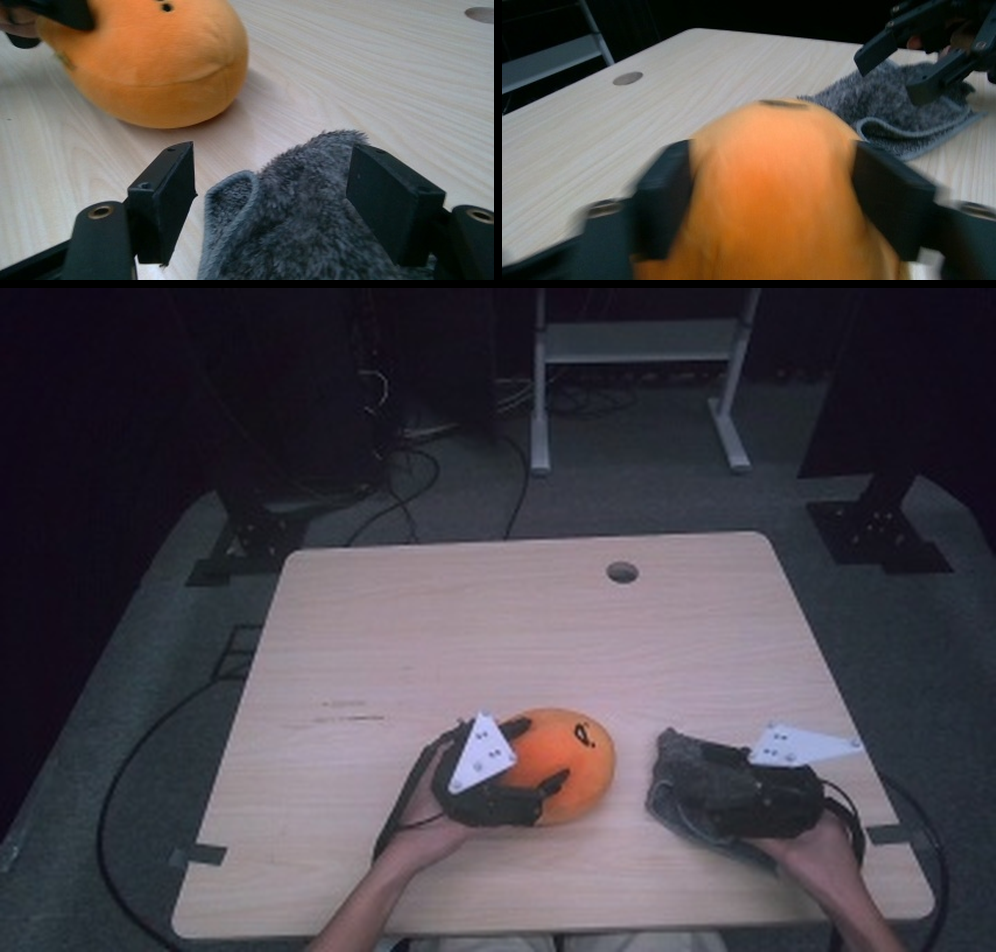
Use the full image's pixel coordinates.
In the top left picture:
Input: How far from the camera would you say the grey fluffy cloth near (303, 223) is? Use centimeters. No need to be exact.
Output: about 12 centimeters
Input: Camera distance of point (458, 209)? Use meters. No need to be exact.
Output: about 0.06 meters
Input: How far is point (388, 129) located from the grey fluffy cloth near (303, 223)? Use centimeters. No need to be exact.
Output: about 12 centimeters
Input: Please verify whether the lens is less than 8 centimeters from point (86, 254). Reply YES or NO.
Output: YES
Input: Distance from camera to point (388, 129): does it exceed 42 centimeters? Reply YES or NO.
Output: NO
